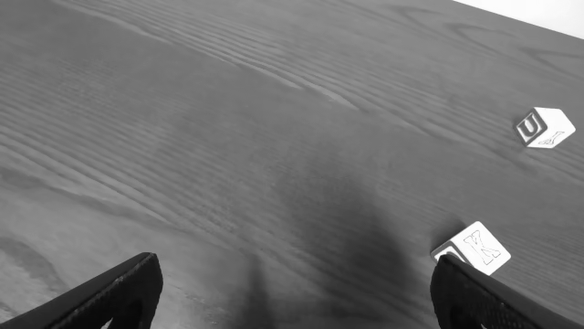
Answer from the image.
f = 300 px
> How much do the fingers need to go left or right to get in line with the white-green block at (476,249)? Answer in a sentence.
It comes to 12.1 cm to the right.
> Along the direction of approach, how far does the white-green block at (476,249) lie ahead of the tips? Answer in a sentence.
I'd say 7.9 cm.
